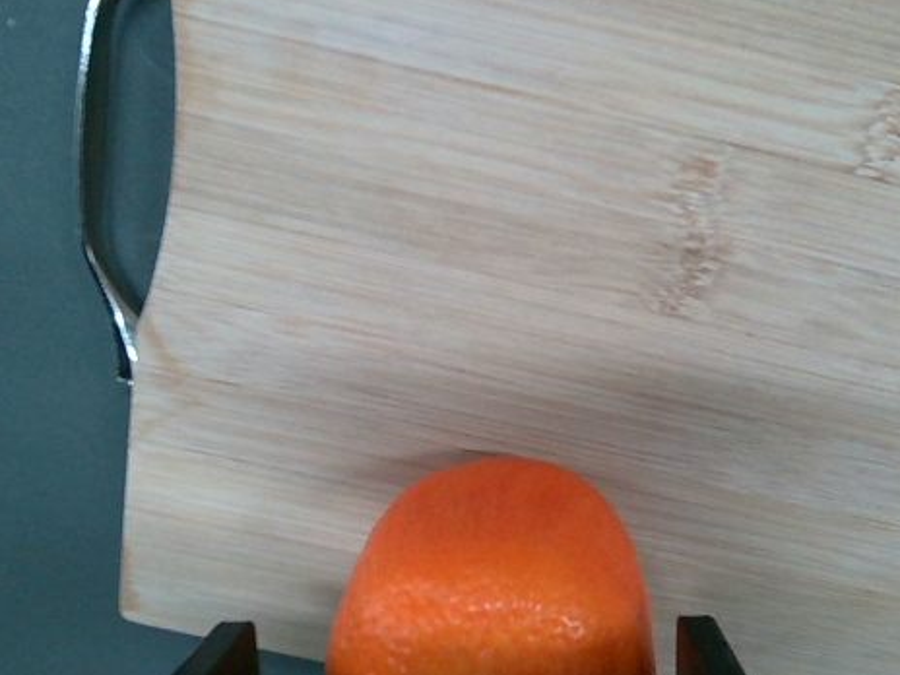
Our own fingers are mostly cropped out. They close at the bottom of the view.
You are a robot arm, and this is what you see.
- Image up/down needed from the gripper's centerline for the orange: up
